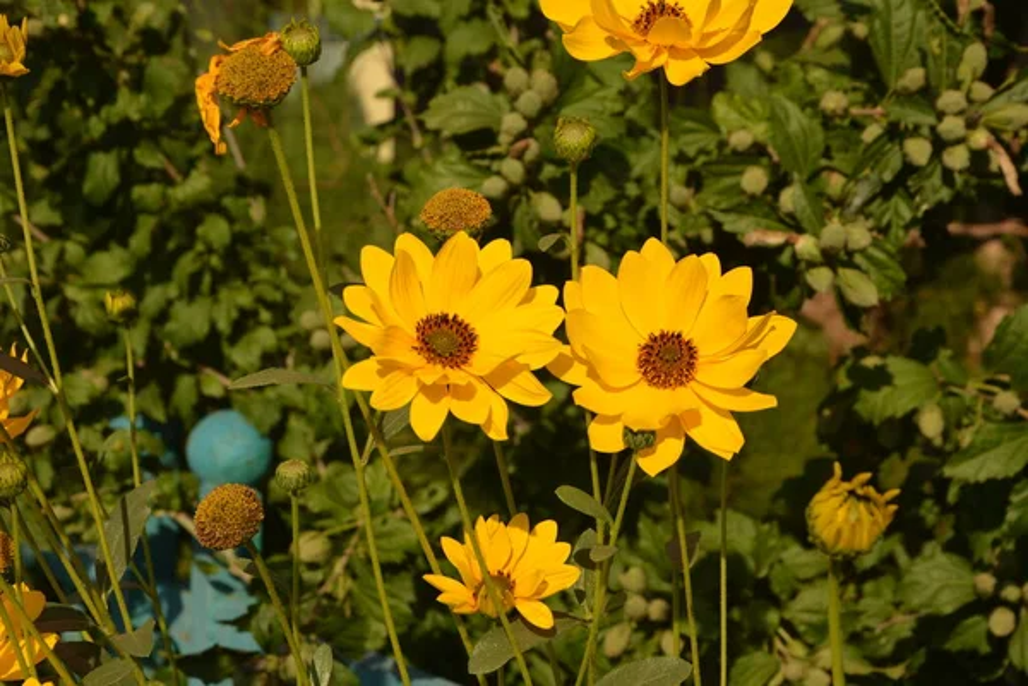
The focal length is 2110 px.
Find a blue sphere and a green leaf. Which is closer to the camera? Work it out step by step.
Blue sphere: pixel (227, 450), depth ≈ 111.4 cm
Green leaf: pixel (523, 637), depth ≈ 67.0 cm
Depths: 67.0 < 111.4
Closer: green leaf
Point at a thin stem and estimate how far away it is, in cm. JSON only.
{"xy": [663, 156], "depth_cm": 64.8}
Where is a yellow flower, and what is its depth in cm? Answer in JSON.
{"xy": [667, 352], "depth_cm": 63.9}
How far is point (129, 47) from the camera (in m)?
1.139
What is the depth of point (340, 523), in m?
1.050
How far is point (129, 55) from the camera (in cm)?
114.6
